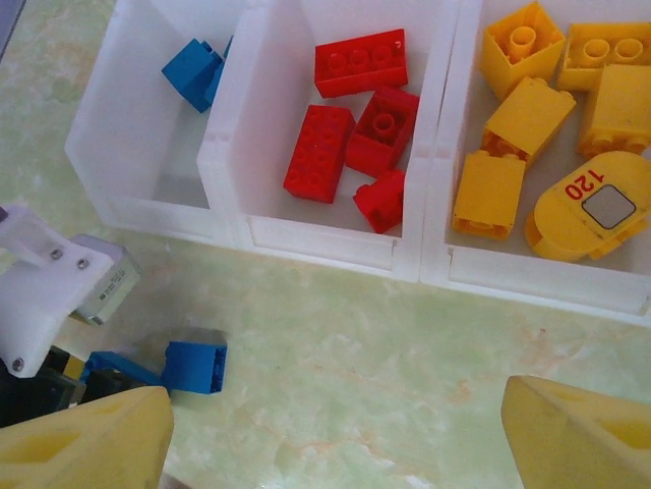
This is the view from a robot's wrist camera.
Q1. How do I reposition the tool tip sideways and up or down so it's aimed at the blue bin located at column 132, row 153?
A1. It needs 0.154 metres to the left and 0.009 metres up.

Q2. How much farther forward along the gripper's axis is the blue bin located at column 132, row 153 than the fingertips?
A2. About 0.239 metres.

